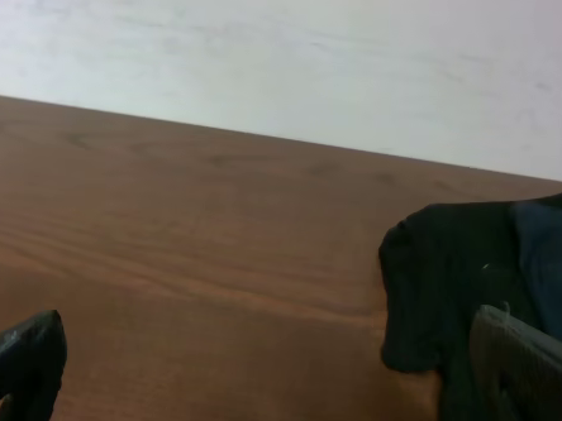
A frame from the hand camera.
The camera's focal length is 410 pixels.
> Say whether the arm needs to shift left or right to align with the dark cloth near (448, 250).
Right
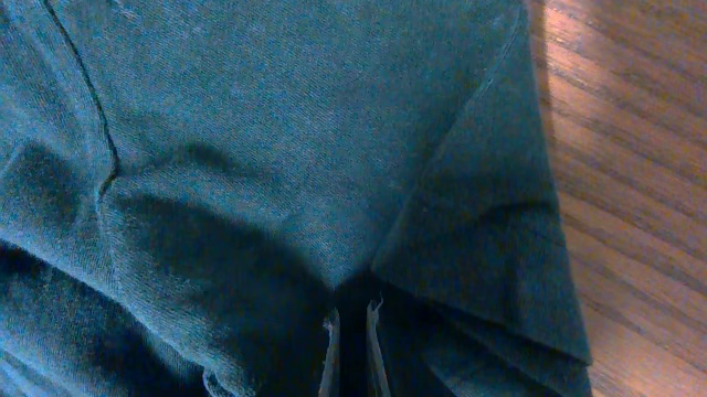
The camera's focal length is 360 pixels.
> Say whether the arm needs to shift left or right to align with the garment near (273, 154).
Left
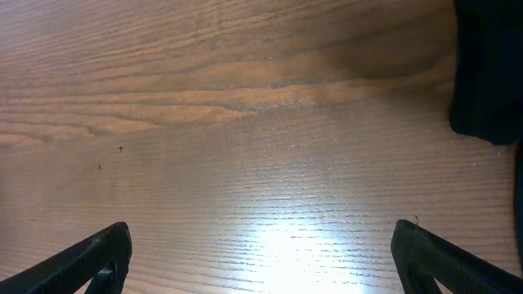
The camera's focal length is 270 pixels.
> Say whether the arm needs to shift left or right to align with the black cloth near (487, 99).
Right
